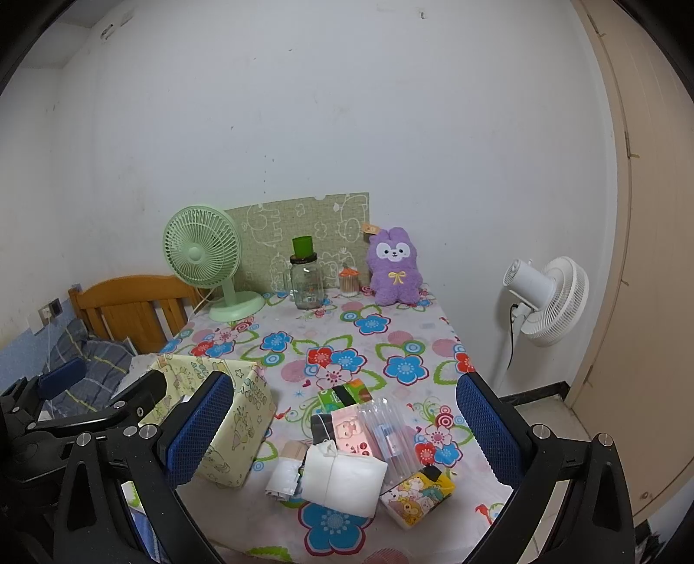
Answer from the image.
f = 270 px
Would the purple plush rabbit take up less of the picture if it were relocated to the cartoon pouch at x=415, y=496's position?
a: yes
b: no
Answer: b
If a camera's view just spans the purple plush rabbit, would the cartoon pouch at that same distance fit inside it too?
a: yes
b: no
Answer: a
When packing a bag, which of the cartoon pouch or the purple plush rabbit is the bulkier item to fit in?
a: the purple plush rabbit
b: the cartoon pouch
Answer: a
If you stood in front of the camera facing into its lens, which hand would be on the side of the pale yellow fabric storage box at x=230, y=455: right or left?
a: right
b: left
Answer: a
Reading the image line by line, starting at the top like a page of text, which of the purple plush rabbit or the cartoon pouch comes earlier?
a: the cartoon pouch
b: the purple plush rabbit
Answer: b
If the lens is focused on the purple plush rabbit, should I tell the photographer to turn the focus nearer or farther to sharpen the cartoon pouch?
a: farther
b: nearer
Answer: b
